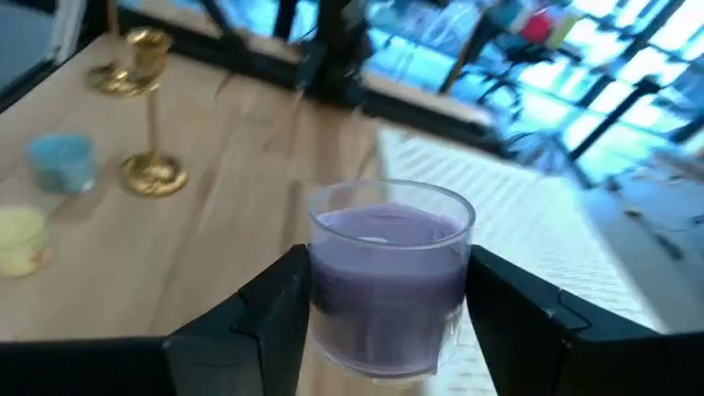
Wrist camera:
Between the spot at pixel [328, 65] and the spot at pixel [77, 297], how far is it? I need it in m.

Roughly 0.486 m.

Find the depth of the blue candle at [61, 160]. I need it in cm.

Roughly 33.3 cm.

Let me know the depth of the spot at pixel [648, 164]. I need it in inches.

Roughly 144.3 in.

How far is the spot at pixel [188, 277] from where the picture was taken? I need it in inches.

Roughly 13.3 in.

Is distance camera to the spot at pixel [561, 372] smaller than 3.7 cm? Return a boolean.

False

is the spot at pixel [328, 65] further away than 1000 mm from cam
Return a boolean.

False

